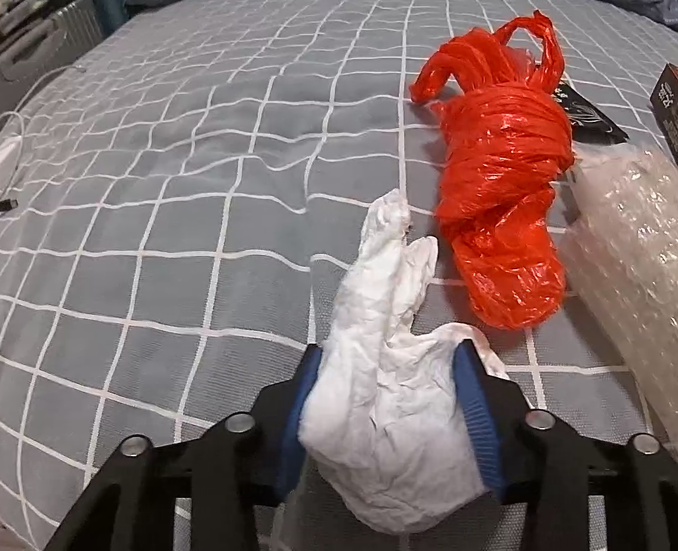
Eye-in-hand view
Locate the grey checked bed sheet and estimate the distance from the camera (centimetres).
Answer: (153, 209), 19 centimeters
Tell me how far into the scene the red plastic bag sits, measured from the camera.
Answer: Around 12 centimeters.
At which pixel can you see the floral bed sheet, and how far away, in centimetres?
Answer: I can't find the floral bed sheet in this picture.
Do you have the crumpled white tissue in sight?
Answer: yes
